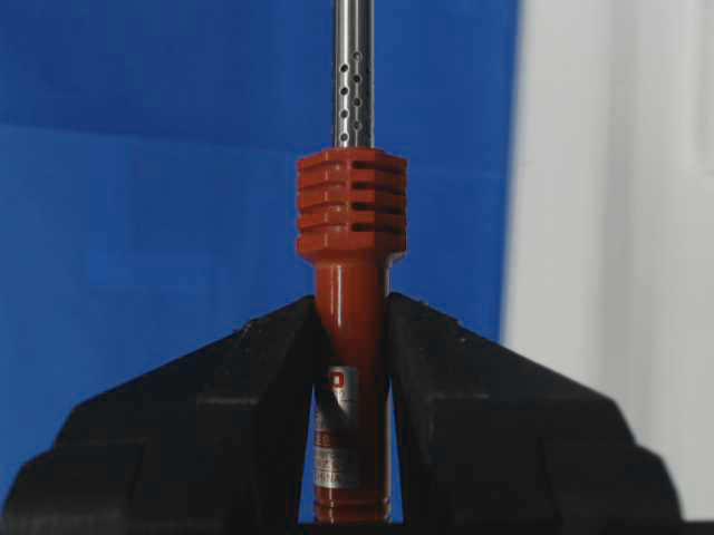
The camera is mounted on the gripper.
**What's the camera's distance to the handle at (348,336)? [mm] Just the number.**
150

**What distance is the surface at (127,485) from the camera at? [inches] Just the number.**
2.8

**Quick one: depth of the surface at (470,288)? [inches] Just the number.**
12.6

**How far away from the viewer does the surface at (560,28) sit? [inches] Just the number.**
12.9

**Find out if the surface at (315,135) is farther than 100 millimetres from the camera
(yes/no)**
Yes

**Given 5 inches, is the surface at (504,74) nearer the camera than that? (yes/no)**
No

